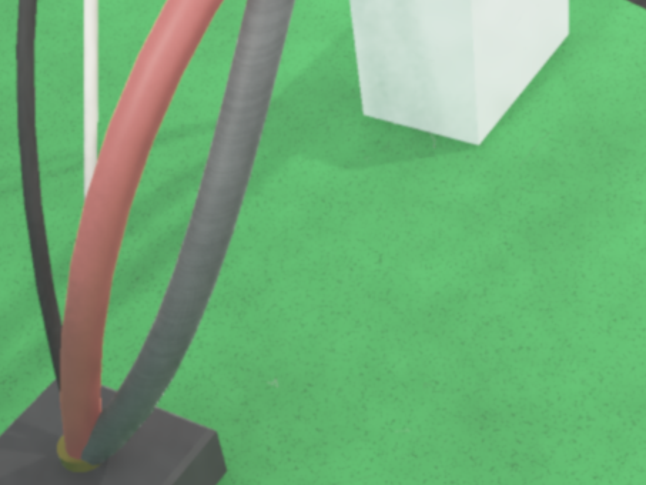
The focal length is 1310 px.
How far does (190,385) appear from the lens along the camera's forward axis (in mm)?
515

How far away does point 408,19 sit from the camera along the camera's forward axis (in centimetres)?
58.2

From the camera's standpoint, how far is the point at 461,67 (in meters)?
0.583

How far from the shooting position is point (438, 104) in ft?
1.984

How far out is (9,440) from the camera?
1.542 feet

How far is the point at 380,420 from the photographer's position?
1.607 feet

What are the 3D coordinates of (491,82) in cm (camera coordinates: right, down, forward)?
(7.7, -7.4, 59.9)

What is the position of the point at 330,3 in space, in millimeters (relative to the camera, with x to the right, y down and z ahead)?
(4, -131, 721)

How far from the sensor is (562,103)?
62.7 centimetres

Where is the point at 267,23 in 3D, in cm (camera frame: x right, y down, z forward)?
(-1.5, -6.1, 36.5)

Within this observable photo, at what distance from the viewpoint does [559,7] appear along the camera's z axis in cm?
64.8

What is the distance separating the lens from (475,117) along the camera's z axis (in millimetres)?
597

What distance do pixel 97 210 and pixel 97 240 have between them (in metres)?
0.010
